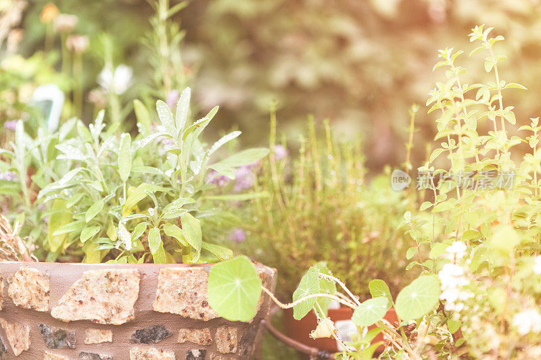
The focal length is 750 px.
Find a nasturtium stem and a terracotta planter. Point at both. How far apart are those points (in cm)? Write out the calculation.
Nasturtium stem: pixel (305, 298), depth ≈ 66.1 cm
Terracotta planter: pixel (311, 323), depth ≈ 89.9 cm
Offset across the image ≈ 7.0 cm
Depth offset = 89.9 - 66.1 = 23.8 cm
Distance = √(offset across the image² + depth offset²) = √(7.0² + 23.8²) = 24.8 cm
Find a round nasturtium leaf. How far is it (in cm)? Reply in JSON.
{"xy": [234, 289], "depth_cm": 67.4}
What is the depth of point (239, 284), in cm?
67.4
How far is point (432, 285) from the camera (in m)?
0.652
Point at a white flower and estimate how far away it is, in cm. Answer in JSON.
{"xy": [454, 287], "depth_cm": 64.4}
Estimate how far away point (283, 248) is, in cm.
97.3
